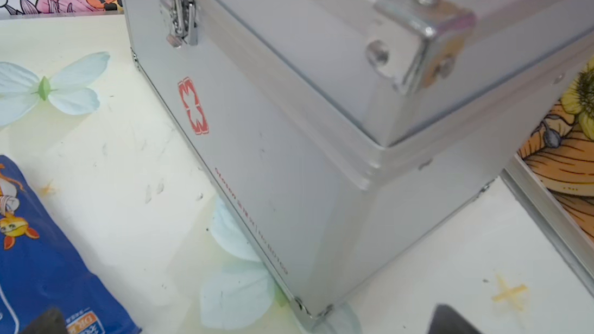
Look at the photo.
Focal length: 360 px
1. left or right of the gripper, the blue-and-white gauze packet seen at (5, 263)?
left
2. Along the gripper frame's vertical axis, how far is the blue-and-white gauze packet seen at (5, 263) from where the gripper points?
5.1cm down
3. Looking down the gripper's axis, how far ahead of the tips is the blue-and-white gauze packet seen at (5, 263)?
6.3cm
